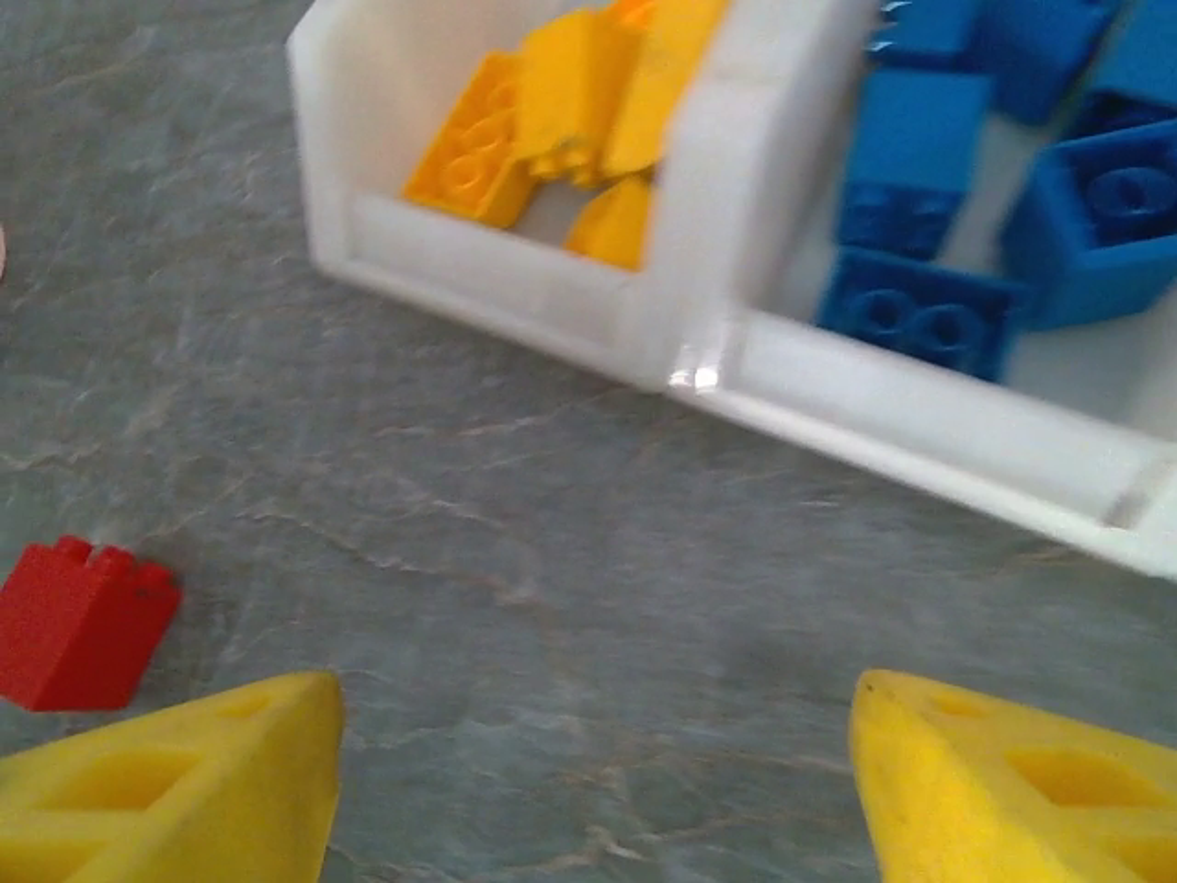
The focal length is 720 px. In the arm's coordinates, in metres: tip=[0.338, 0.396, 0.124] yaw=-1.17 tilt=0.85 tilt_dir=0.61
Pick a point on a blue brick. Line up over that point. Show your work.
Blue brick: pixel (953, 321)
Where the gripper would land: (688, 712)
Error right in the picture ≈ 0.076 m
Error up in the picture ≈ 0.094 m
Picture right, in the arm's axes = (cos(yaw), sin(yaw)) = (cos(-1.17), sin(-1.17)) = (0.390, -0.921)
Picture up, in the arm's axes = (-sin(yaw), cos(yaw)) = (0.921, 0.390)
Move = error right * picture right + error up * picture up = 0.076 * (0.390, -0.921) + 0.094 * (0.921, 0.390) = (0.116, -0.033) m
Goal = tip + move = (0.338, 0.396) + (0.116, -0.033) = (0.454, 0.363) m
Length of the move = sqrt(0.116^2 + (-0.033)^2) = 0.121 m
Lined up to begin with (within 0.02 m)? 0.121 >= 0.02, so no
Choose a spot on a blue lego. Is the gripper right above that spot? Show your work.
Blue lego: pixel (1089, 234)
Where the gripper would land: (688, 712)
Error right in the picture ≈ 0.103 m
Error up in the picture ≈ 0.103 m
Picture right, in the arm's axes = (cos(yaw), sin(yaw)) = (cos(-1.17), sin(-1.17)) = (0.390, -0.921)
Picture up, in the arm's axes = (-sin(yaw), cos(yaw)) = (0.921, 0.390)
Move = error right * picture right + error up * picture up = 0.103 * (0.390, -0.921) + 0.103 * (0.921, 0.390) = (0.135, -0.055) m
Goal = tip + move = (0.338, 0.396) + (0.135, -0.055) = (0.473, 0.341) m
Length of the move = sqrt(0.135^2 + (-0.055)^2) = 0.146 m
Lined up (within 0.02 m)? 0.146 >= 0.02, so no
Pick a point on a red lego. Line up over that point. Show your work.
Red lego: pixel (83, 620)
Where the gripper would land: (688, 712)
Error right in the picture ≈ -0.162 m
Error up in the picture ≈ 0.023 m
Picture right, in the arm's axes = (cos(yaw), sin(yaw)) = (cos(-1.17), sin(-1.17)) = (0.390, -0.921)
Picture up, in the arm's axes = (-sin(yaw), cos(yaw)) = (0.921, 0.390)
Move = error right * picture right + error up * picture up = -0.162 * (0.390, -0.921) + 0.023 * (0.921, 0.390) = (-0.042, 0.158) m
Goal = tip + move = (0.338, 0.396) + (-0.042, 0.158) = (0.296, 0.554) m
Length of the move = sqrt((-0.042)^2 + 0.158^2) = 0.163 m
Lined up to begin with (within 0.02 m)? 0.163 >= 0.02, so no
